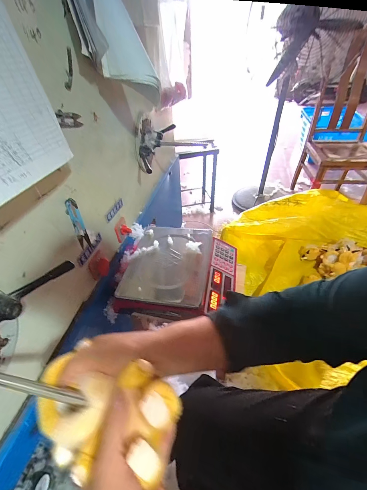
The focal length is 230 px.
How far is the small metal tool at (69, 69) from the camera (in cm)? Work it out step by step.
Edge pixels: (70, 48), (68, 91)
Actual span parallel to the image plane ≈ 7.6 cm
Apparent span = √((70 - 68)² + (91 - 48)²) = 43 px
Depth = focal length × actual span / apparent span = 230 × 7.6 / 43 = 40.7 cm
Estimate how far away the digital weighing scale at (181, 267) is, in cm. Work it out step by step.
Edge pixels: (117, 284), (236, 284)
Actual span parallel to the image plane ≈ 35.3 cm
Apparent span = 236 - 117 = 119 px
Depth = focal length × actual span / apparent span = 230 × 35.3 / 119 = 68.2 cm
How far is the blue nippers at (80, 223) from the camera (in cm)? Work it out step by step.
Edge pixels: (68, 198), (88, 245)
Actual span parallel to the image plane ≈ 10.8 cm
Apparent span = √((88 - 68)² + (245 - 198)²) = 51 px
Depth = focal length × actual span / apparent span = 230 × 10.8 / 51 = 48.7 cm
